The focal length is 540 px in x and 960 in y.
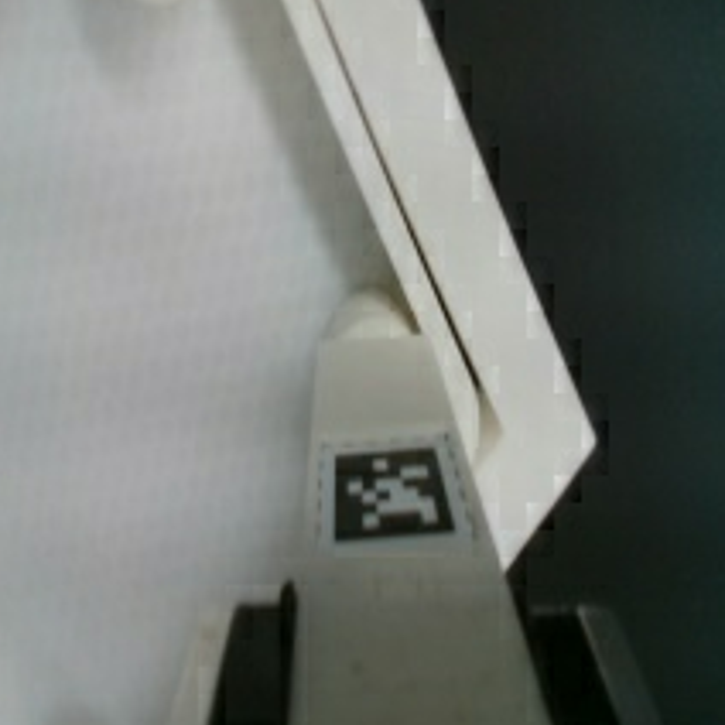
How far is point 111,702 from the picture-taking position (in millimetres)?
189

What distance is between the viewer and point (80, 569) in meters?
0.182

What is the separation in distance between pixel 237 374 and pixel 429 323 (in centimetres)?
6.5

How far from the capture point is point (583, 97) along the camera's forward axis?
17.1 cm

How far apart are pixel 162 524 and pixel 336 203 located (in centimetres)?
8.4

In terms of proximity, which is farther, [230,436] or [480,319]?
[230,436]

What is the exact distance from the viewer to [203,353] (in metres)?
0.174

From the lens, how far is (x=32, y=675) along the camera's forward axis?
186mm

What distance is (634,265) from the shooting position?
0.179 metres

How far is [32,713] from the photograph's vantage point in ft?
0.615

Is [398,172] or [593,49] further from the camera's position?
[593,49]

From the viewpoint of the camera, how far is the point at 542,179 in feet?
0.570

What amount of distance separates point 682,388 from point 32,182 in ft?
0.701

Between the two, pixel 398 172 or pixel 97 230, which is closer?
pixel 398 172

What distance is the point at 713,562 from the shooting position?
196mm

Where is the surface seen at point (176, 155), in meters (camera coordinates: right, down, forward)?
(-0.056, -0.035, 0.165)

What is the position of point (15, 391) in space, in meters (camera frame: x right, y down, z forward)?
(-0.110, 0.005, 0.172)

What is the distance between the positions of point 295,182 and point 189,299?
4.0 cm

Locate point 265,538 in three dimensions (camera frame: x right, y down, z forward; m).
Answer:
(-0.033, 0.034, 0.184)

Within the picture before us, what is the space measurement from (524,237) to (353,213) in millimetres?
56

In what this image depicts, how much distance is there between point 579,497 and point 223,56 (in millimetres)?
144
